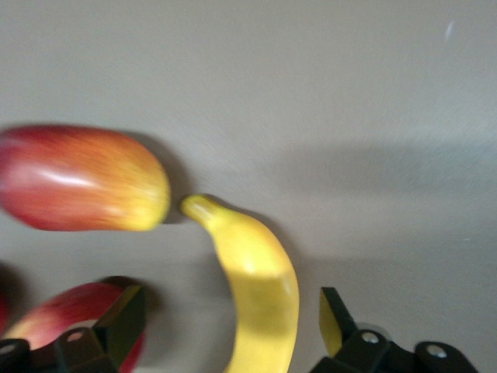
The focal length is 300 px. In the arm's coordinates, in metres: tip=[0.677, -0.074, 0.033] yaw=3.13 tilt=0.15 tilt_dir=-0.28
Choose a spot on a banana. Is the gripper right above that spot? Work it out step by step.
Banana: at (260, 287)
Going straight down, the gripper lands at: (234, 298)
Offset right in the image ~ 0.016 m
Offset up in the image ~ 0.008 m
Image right, in the arm's axes = (cos(yaw), sin(yaw)) = (cos(3.13), sin(3.13)) = (-1.000, 0.012)
Image up, in the arm's axes = (-sin(yaw), cos(yaw)) = (-0.012, -1.000)
Move = offset right * image right + offset up * image up = 0.016 * (-1.000, 0.012) + 0.008 * (-0.012, -1.000) = (-0.016, -0.008) m
Goal = tip + move = (0.677, -0.074) + (-0.016, -0.008) = (0.661, -0.082) m
Length of the move = sqrt((-0.016)**2 + (-0.008)**2) = 0.018 m
Lined up (within 0.02 m)? 0.018 < 0.02, so yes
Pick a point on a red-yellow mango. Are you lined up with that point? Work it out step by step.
Red-yellow mango: at (81, 179)
Going straight down, the gripper lands at: (234, 298)
Offset right in the image ~ -0.075 m
Offset up in the image ~ 0.070 m
Image right, in the arm's axes = (cos(yaw), sin(yaw)) = (cos(3.13), sin(3.13)) = (-1.000, 0.012)
Image up, in the arm's axes = (-sin(yaw), cos(yaw)) = (-0.012, -1.000)
Move = offset right * image right + offset up * image up = -0.075 * (-1.000, 0.012) + 0.070 * (-0.012, -1.000) = (0.074, -0.071) m
Goal = tip + move = (0.677, -0.074) + (0.074, -0.071) = (0.751, -0.145) m
Length of the move = sqrt(0.074**2 + (-0.071)**2) = 0.103 m
Lined up (within 0.02 m)? 0.103 >= 0.02, so no
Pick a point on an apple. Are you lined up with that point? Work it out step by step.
Apple: at (66, 322)
Going straight down, the gripper lands at: (234, 298)
Offset right in the image ~ -0.089 m
Offset up in the image ~ -0.008 m
Image right, in the arm's axes = (cos(yaw), sin(yaw)) = (cos(3.13), sin(3.13)) = (-1.000, 0.012)
Image up, in the arm's axes = (-sin(yaw), cos(yaw)) = (-0.012, -1.000)
Move = offset right * image right + offset up * image up = -0.089 * (-1.000, 0.012) + (-0.008) * (-0.012, -1.000) = (0.089, 0.007) m
Goal = tip + move = (0.677, -0.074) + (0.089, 0.007) = (0.766, -0.067) m
Length of the move = sqrt(0.089**2 + 0.007**2) = 0.089 m
Lined up (within 0.02 m)? 0.089 >= 0.02, so no
